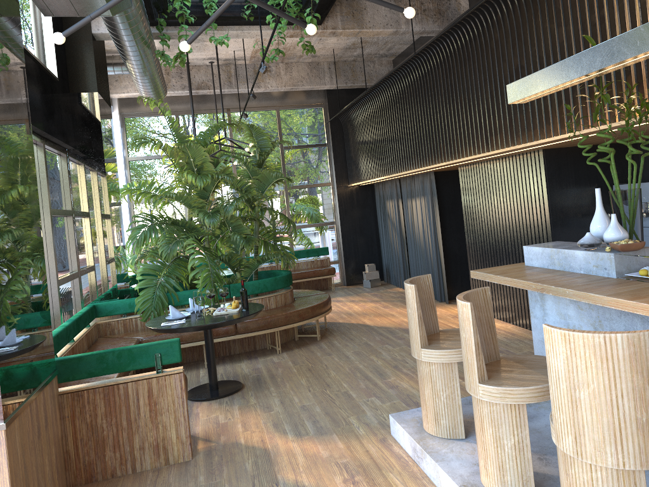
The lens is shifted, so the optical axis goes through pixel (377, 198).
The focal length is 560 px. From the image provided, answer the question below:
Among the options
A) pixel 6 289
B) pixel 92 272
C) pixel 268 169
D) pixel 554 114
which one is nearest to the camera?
pixel 6 289

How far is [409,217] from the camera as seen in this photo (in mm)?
9753

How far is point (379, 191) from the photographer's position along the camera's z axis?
11.3 metres

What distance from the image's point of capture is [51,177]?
5.87 metres

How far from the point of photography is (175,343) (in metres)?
3.96

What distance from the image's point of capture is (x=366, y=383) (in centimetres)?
521

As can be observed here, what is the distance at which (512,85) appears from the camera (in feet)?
14.1

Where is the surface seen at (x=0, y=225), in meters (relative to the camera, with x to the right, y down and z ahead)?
(-2.00, 0.14, 2.99)

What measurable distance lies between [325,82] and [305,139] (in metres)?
1.36

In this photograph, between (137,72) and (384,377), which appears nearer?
(384,377)

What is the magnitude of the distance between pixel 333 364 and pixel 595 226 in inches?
130

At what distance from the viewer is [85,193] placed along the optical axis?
256 inches

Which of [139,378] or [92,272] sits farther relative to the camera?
[92,272]

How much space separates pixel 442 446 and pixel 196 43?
7516mm

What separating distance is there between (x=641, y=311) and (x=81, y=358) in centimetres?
347

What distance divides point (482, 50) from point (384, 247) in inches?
236

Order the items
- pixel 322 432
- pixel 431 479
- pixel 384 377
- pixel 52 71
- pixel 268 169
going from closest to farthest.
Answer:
pixel 431 479
pixel 322 432
pixel 384 377
pixel 52 71
pixel 268 169

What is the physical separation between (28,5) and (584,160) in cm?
579

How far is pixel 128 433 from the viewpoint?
3.83 metres

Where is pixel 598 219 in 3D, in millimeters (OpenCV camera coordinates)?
(1474, 142, 3762)

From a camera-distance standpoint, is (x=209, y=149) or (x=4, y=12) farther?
(x=209, y=149)

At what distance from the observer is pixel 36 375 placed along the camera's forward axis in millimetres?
3316

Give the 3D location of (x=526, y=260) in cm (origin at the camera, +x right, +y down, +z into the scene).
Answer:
(115, 48, 436)
